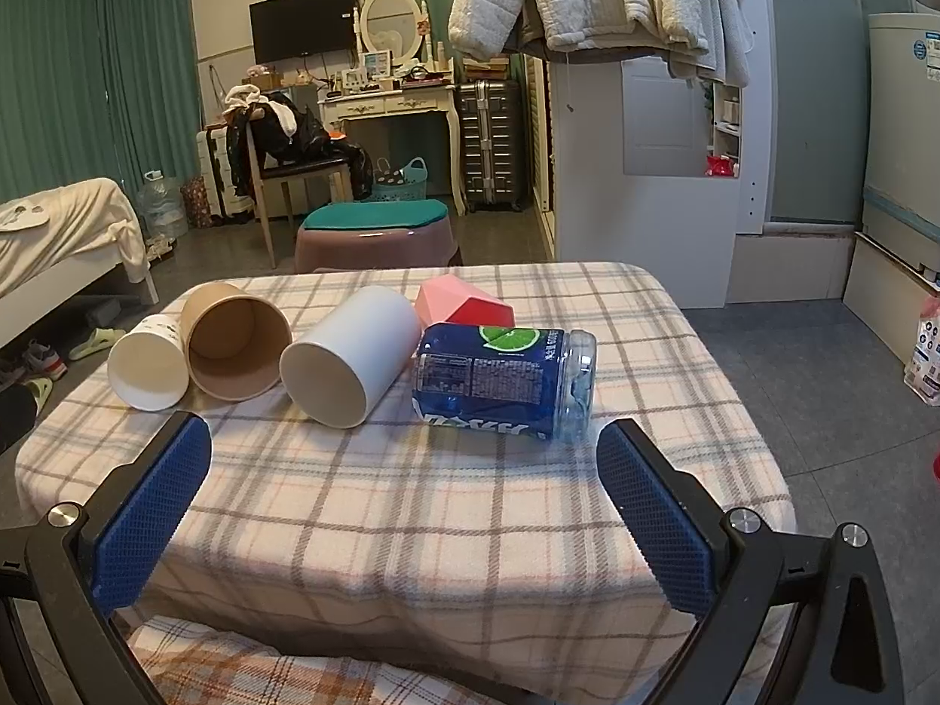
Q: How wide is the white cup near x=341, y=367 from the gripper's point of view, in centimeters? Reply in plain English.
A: Around 6.4 cm, I'd say.
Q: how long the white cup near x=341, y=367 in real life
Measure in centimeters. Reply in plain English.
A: About 11.4 cm, I think.
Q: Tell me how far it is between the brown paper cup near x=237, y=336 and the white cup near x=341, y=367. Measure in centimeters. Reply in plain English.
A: 16.6 cm
